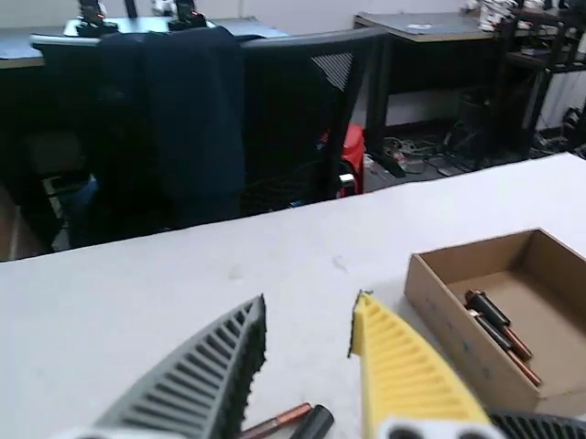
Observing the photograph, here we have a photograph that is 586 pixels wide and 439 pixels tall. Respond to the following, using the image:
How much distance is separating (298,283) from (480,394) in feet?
0.704

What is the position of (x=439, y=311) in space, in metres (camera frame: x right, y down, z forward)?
(0.146, 0.090, 0.420)

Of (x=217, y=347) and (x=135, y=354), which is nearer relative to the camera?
(x=217, y=347)

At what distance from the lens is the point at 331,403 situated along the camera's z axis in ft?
1.165

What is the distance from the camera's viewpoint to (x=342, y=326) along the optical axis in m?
0.430

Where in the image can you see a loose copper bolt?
(280,423)

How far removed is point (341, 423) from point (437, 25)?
210.0 centimetres

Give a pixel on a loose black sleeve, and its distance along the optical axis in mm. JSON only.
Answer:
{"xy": [318, 422], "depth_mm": 329}

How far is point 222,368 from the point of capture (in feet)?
0.311

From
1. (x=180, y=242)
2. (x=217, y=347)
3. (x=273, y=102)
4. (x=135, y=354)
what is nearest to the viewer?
(x=217, y=347)

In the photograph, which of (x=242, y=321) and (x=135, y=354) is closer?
(x=242, y=321)

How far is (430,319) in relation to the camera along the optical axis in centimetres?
43.5

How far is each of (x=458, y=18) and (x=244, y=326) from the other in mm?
2455

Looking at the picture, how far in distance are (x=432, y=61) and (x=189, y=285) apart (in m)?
2.384

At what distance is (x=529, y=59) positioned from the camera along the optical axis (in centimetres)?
186.9

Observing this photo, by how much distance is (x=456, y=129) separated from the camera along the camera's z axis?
2.468 meters

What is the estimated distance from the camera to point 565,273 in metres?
0.467

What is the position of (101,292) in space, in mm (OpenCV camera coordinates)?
(-217, 78, 466)

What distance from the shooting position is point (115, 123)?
73.2cm

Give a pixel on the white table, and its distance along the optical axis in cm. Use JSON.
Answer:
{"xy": [136, 293], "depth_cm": 46.4}
